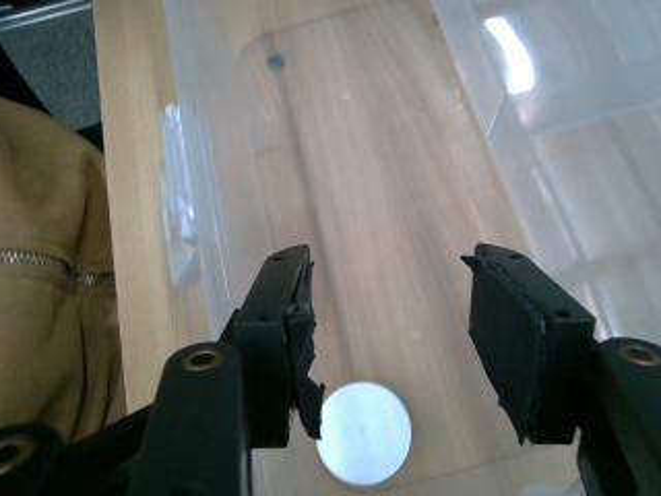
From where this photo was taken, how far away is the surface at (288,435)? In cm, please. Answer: 7.7 cm
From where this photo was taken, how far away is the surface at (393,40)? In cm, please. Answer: 31.1 cm
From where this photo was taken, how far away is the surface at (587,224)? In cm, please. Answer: 25.3 cm
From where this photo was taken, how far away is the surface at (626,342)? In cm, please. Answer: 6.6 cm
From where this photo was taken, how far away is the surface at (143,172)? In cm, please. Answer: 30.9 cm
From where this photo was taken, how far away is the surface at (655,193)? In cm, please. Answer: 25.3 cm
